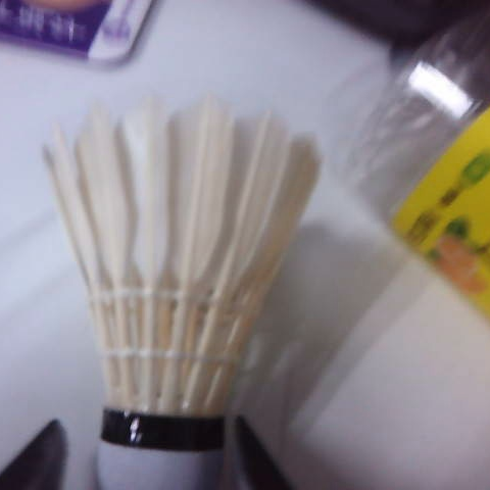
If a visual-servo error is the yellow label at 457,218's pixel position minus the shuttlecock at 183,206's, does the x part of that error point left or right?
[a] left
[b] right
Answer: b
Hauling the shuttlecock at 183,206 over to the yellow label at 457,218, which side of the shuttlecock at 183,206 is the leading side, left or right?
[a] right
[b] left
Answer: a
